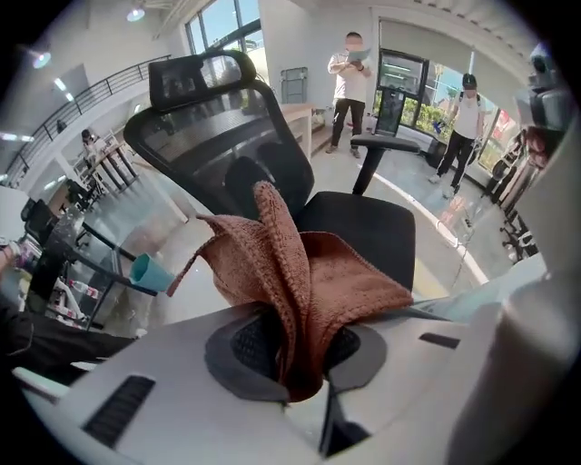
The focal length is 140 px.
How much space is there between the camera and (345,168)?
1.622 metres

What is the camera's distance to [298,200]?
0.579 metres

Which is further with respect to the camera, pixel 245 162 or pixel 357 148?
pixel 357 148

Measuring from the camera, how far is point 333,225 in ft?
1.641

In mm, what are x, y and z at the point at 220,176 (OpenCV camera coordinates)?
(-205, -162, 357)

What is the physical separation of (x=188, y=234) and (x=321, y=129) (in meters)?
2.960

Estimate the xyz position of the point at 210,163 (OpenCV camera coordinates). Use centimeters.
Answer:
(-22.7, -19.2, 33.1)

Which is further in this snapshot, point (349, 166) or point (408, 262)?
point (349, 166)

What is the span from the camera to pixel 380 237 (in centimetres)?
44.4

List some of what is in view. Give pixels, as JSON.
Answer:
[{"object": "teal bin", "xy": [151, 270]}, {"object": "cloth", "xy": [300, 264]}]

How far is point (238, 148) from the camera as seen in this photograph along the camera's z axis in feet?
1.261

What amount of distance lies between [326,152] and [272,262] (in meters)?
2.282

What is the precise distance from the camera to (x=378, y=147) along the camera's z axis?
38.8cm

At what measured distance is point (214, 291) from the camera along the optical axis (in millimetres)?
875

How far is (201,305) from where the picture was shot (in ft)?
2.667

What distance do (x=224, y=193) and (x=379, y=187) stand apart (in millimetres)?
1614

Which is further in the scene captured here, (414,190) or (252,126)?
(414,190)

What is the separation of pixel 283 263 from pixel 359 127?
227.9 cm
